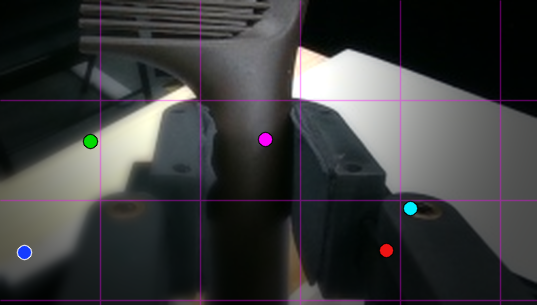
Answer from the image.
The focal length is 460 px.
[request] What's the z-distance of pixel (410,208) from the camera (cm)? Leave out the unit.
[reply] 8
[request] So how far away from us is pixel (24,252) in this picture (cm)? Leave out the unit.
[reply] 29
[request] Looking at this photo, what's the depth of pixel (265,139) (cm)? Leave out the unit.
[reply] 10
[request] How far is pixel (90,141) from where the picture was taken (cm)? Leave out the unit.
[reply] 42
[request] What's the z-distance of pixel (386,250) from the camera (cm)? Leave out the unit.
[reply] 7
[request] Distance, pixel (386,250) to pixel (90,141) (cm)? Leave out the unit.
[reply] 39
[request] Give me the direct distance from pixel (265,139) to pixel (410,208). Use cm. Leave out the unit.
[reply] 4
